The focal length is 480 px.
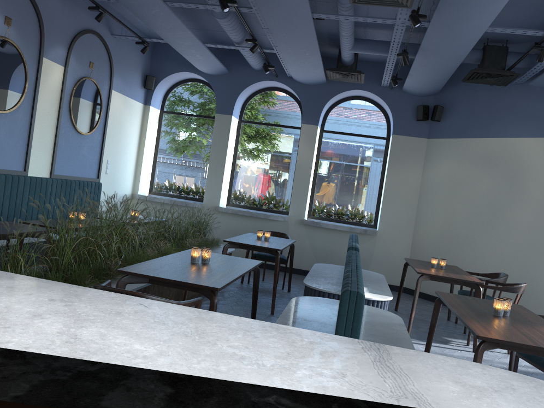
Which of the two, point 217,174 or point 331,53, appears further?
point 217,174

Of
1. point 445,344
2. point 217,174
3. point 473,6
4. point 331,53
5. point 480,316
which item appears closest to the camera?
point 480,316

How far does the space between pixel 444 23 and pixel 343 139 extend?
403 centimetres

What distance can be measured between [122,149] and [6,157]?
9.39 feet

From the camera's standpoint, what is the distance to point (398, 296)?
266 inches

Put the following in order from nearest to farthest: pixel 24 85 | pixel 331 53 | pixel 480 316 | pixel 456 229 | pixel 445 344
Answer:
pixel 480 316 < pixel 445 344 < pixel 24 85 < pixel 456 229 < pixel 331 53

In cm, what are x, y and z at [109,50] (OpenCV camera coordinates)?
(-256, -242, 762)

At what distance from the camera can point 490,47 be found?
659 cm

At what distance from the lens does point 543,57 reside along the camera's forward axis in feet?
17.7

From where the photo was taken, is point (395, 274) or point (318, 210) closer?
point (395, 274)

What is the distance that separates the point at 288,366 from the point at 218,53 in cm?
871

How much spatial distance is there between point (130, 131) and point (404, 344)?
6758mm

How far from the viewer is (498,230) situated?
713 cm

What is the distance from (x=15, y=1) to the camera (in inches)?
218

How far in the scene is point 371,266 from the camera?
333 inches

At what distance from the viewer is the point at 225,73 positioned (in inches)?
350

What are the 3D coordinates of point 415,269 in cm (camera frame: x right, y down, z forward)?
(164, 75, 553)

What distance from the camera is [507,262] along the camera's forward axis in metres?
6.97

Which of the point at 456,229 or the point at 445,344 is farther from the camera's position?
the point at 456,229

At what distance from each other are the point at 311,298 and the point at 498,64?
4353mm

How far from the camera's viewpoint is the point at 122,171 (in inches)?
341

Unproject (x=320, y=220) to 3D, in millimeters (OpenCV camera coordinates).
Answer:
(880, 308, 8826)

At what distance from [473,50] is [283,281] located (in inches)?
165
